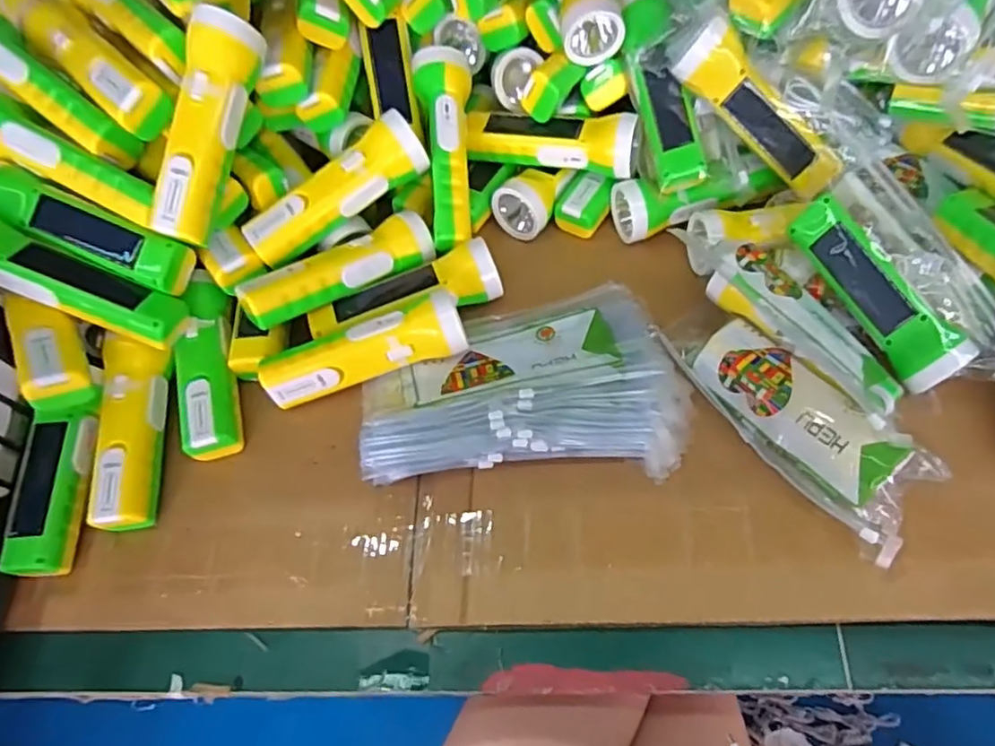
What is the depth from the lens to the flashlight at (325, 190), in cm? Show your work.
Edges: (248, 245), (417, 135)
True span across the view ≈ 17.3 cm
Span in the image = √((417 - 248)² + (245 - 135)²) = 202 px
Focal length ≈ 610 px
Distance from the camera = focal length × true span / span in the image = 610 × 17.3 / 202 = 52.2 cm
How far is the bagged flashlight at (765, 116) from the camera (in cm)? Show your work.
Edges: (686, 30), (818, 194)
True span across the view ≈ 17.8 cm
Span in the image = √((818 - 686)² + (194 - 30)²) = 211 px
Distance from the camera = focal length × true span / span in the image = 610 × 17.8 / 211 = 51.5 cm
